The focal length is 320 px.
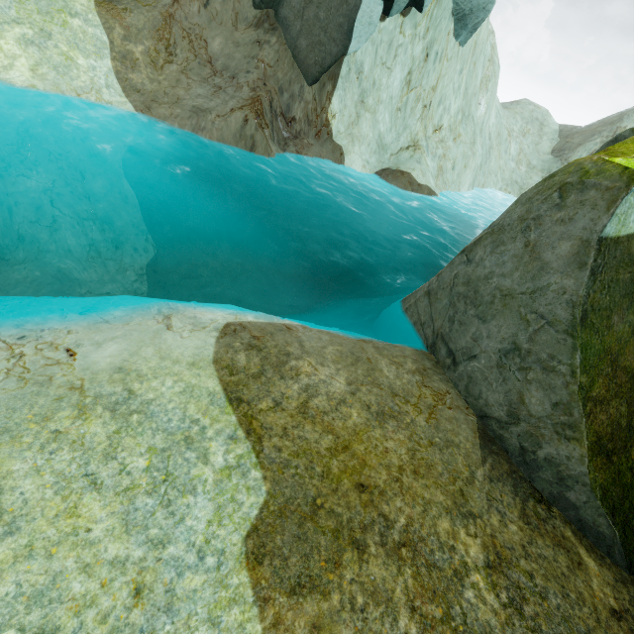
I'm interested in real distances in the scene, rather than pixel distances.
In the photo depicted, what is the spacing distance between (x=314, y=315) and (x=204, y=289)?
5.46 meters

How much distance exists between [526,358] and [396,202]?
15077 mm

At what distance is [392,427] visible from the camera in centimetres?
585

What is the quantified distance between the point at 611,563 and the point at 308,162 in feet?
60.4

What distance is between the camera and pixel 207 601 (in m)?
3.40

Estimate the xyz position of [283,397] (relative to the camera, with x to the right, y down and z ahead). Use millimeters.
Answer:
(-580, 1411, 5539)

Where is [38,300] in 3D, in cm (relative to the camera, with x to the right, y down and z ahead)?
(-545, -32, 620)

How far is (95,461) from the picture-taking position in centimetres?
397

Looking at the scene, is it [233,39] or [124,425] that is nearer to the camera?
[124,425]

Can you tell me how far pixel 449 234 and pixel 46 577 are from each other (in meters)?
24.7

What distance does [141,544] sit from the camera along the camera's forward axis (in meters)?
3.55

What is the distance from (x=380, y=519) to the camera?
4.60m

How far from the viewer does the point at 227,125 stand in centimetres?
1438

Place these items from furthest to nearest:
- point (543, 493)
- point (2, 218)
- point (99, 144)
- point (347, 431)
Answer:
1. point (99, 144)
2. point (2, 218)
3. point (543, 493)
4. point (347, 431)

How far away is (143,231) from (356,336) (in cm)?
1106

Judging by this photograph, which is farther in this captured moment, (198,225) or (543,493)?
(198,225)

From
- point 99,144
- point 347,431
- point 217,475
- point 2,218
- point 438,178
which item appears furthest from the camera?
point 438,178

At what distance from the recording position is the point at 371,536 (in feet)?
14.4

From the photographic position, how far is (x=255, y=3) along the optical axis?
15.6 m

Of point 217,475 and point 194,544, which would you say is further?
point 217,475

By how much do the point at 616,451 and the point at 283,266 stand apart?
1413cm

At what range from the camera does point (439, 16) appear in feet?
58.1

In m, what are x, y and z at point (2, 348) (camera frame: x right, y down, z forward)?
(-4.75, 0.47, 4.79)
